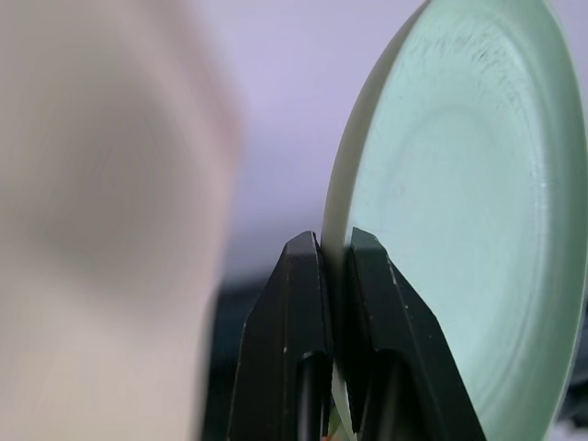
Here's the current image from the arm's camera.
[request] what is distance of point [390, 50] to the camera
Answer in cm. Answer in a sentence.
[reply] It's 9 centimetres away.
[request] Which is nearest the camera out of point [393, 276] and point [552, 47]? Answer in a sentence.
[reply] Point [393, 276] is closer.
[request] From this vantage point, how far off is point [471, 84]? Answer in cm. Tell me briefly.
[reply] About 14 centimetres.
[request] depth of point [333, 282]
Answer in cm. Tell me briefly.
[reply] Approximately 8 centimetres.
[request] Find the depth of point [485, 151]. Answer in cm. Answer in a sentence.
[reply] I'd say 15 centimetres.
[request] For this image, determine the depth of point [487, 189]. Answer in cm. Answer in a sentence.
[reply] It's roughly 16 centimetres from the lens.
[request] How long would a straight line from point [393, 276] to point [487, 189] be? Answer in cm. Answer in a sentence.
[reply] I'd say 11 centimetres.
